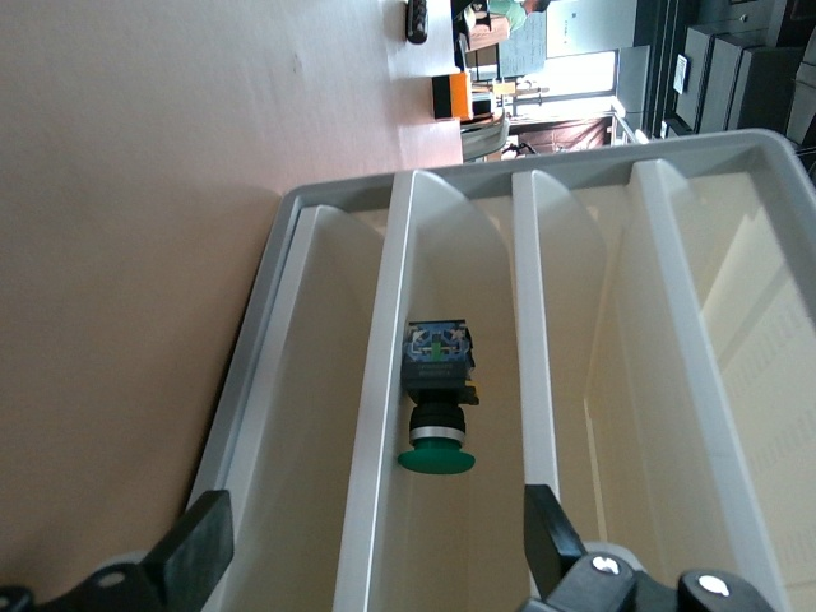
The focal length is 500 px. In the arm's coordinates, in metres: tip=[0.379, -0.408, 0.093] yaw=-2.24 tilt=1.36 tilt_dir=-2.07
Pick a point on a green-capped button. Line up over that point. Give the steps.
Green-capped button: at (436, 408)
Where the gripper would land: (131, 484)
Gap right in the picture ~ 0.084 m
Gap up in the picture ~ 0.020 m
Picture right, in the arm's axes = (cos(yaw), sin(yaw)) = (cos(-2.24), sin(-2.24)) = (-0.620, -0.784)
Picture up, in the arm's axes = (-sin(yaw), cos(yaw)) = (0.784, -0.620)
Move = gap right * picture right + gap up * picture up = 0.084 * (-0.620, -0.784) + 0.020 * (0.784, -0.620) = (-0.036, -0.078) m
New position = tip + move = (0.379, -0.408) + (-0.036, -0.078) = (0.343, -0.486) m
Length of the move = sqrt((-0.036)**2 + (-0.078)**2) = 0.086 m
Lined up to begin with (within 0.02 m)? 0.086 >= 0.02, so no
